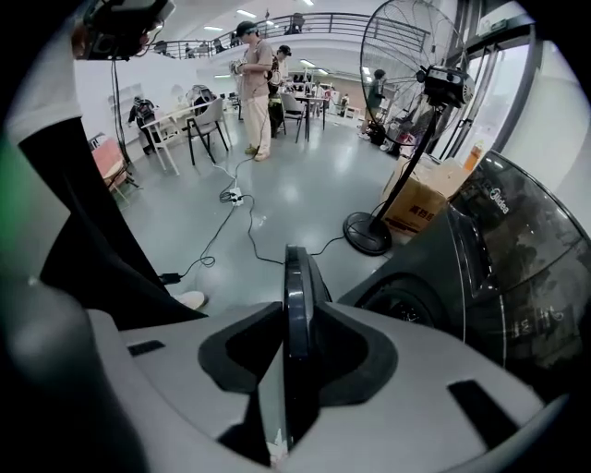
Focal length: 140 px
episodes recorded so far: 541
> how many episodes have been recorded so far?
541 episodes
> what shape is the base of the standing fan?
the fan's base is round, like a flat disc.
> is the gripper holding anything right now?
no, it doesn't look like the gripper is holding anything.
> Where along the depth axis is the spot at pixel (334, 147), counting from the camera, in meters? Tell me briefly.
2.19 metres.
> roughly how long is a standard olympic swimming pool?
an olympic swimming pool is 50 metres long.
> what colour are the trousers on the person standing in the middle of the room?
their trousers are a pale cream colour.
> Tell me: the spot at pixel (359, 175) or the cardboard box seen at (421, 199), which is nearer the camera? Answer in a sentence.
I'd say the cardboard box seen at (421, 199).
